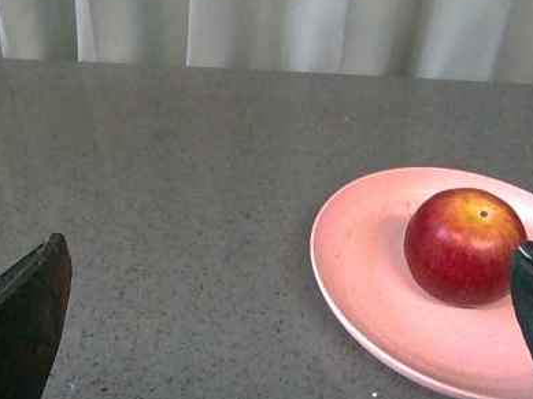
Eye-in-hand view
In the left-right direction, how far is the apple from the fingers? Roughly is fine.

Right by 14 cm.

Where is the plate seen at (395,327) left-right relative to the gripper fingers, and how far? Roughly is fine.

Right by 10 cm.

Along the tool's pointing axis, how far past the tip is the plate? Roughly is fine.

Approx. 18 cm.

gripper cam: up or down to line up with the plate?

Down.

